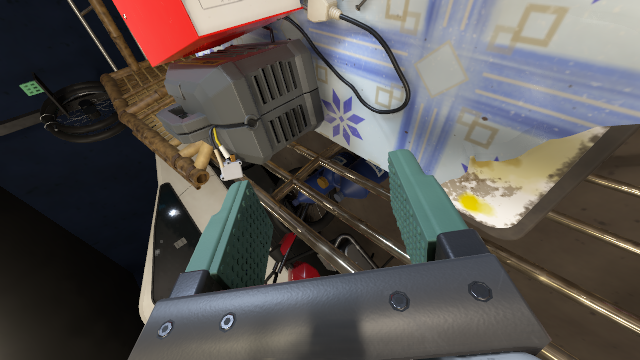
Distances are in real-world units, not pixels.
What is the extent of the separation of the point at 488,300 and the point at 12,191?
5.51 meters

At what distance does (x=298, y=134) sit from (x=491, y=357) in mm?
331

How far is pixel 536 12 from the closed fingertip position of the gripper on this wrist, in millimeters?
191

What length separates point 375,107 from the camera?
0.31m

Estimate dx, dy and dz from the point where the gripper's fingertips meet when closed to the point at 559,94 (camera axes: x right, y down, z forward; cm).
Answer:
(17.4, -7.0, 4.7)

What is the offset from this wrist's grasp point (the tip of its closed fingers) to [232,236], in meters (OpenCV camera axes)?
(-0.037, 0.016, -0.033)

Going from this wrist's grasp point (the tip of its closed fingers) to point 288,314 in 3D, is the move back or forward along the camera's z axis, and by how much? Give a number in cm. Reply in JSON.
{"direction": "back", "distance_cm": 7.1}

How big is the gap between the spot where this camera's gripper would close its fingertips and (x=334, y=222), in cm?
229.7

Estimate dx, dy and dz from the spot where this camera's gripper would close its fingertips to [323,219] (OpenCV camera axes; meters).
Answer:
(0.025, 0.294, 1.723)

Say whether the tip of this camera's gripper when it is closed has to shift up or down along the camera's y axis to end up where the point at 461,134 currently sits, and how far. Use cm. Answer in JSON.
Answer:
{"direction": "up", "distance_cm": 5.4}

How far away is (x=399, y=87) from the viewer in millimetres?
269

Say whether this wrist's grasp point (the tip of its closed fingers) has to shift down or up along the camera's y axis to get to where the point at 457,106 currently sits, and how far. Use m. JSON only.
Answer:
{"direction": "up", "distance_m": 0.078}

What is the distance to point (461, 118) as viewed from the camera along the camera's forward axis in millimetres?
239

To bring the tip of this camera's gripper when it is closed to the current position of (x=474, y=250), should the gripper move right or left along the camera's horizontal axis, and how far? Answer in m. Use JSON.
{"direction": "right", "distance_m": 0.040}

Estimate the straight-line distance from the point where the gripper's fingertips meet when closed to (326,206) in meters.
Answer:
0.50

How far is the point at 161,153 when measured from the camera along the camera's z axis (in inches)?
34.95

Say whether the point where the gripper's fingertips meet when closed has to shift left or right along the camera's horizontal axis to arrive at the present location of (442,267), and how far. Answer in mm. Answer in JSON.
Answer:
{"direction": "right", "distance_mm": 28}

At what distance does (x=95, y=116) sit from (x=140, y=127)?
1.75 metres

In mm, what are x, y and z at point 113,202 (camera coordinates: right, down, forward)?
(-3762, 410, 4426)

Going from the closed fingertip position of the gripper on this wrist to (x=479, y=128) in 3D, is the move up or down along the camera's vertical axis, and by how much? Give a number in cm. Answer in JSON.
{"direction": "up", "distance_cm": 5.6}
